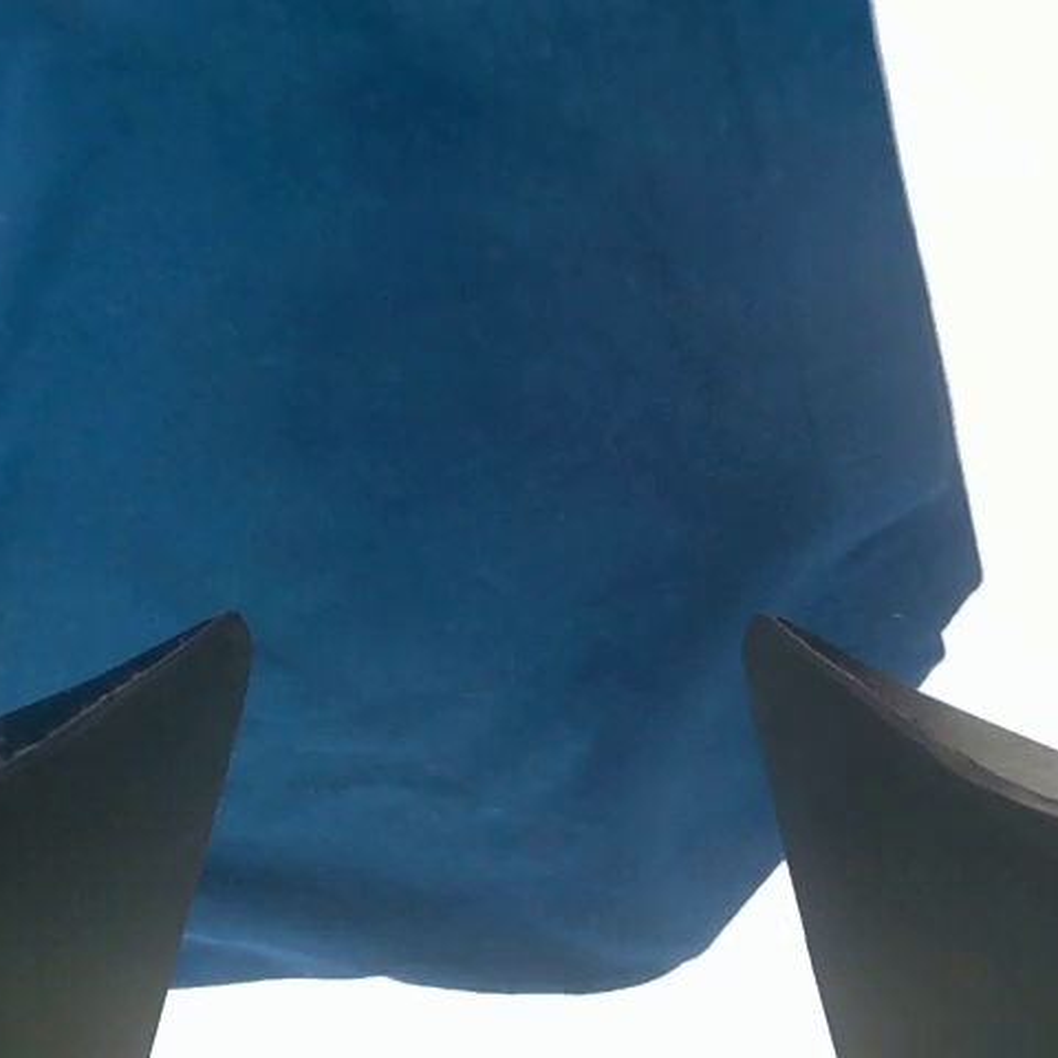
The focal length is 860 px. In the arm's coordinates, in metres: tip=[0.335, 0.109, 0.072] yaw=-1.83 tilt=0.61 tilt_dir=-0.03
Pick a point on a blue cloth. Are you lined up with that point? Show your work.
Blue cloth: pixel (477, 342)
Going straight down, the gripper lands at: (534, 538)
Gap right in the image ~ -0.013 m
Gap up in the image ~ 0.046 m
Image right, in the arm's axes = (cos(yaw), sin(yaw)) = (cos(-1.83), sin(-1.83)) = (-0.256, -0.967)
Image up, in the arm's axes = (-sin(yaw), cos(yaw)) = (0.967, -0.256)
Move = gap right * image right + gap up * image up = -0.013 * (-0.256, -0.967) + 0.046 * (0.967, -0.256) = (0.048, 0.001) m
Target = tip + move = (0.335, 0.109) + (0.048, 0.001) = (0.383, 0.110) m
Length of the move = sqrt(0.048**2 + 0.001**2) = 0.048 m
Lined up (within 0.02 m)? 0.048 >= 0.02, so no
